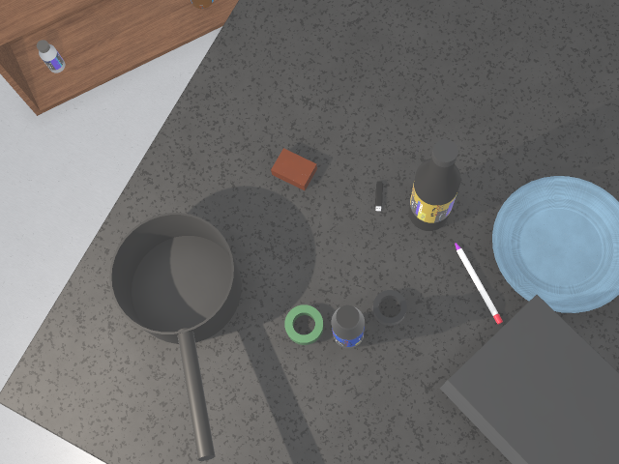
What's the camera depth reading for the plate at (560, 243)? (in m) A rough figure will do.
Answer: approximately 1.15 m
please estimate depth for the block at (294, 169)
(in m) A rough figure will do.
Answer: approximately 1.19 m
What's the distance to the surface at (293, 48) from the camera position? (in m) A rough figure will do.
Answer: approximately 1.28 m
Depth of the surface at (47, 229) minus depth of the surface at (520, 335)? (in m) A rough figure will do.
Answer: approximately 0.95 m
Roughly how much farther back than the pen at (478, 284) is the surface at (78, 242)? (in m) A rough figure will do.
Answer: approximately 0.82 m
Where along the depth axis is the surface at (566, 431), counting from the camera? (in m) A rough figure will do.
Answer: approximately 0.99 m
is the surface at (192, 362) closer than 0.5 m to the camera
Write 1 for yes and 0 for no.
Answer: 0
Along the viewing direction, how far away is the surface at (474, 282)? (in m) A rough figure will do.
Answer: approximately 1.14 m
